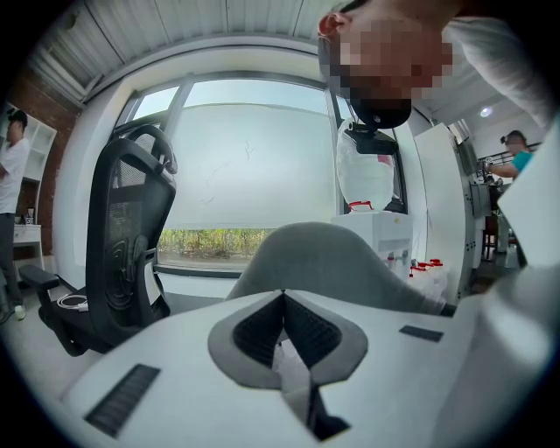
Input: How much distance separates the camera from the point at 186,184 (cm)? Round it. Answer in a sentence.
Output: The camera is separated from the point at 186,184 by 95 cm.
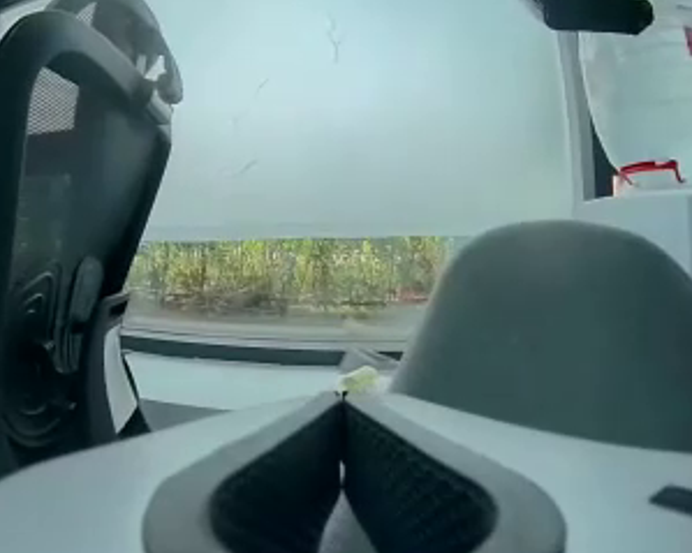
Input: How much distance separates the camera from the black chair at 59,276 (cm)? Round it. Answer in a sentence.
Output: The camera is separated from the black chair at 59,276 by 42 cm.
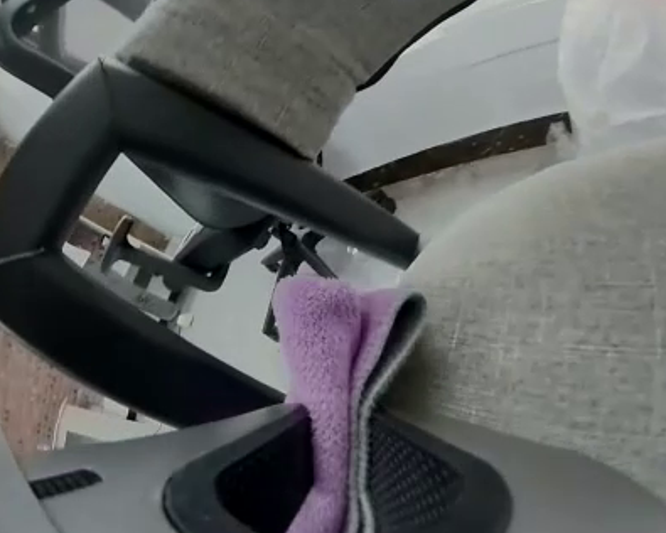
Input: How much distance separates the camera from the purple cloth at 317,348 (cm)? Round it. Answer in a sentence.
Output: The camera is separated from the purple cloth at 317,348 by 10 cm.
